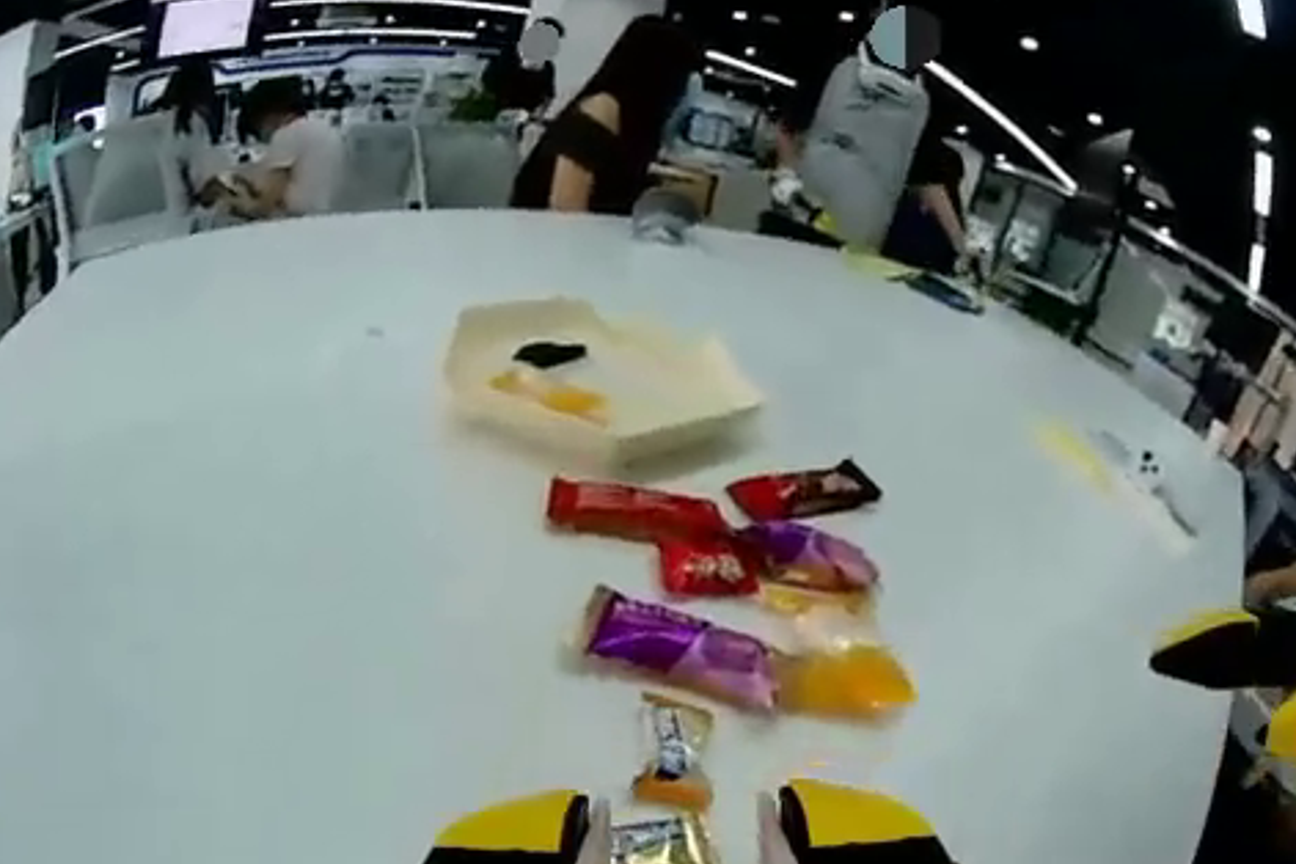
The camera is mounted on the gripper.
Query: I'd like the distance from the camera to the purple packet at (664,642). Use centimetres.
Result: 20.8 centimetres
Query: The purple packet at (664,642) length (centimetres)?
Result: 7.5 centimetres
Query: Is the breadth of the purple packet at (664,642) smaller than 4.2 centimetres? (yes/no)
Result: Yes
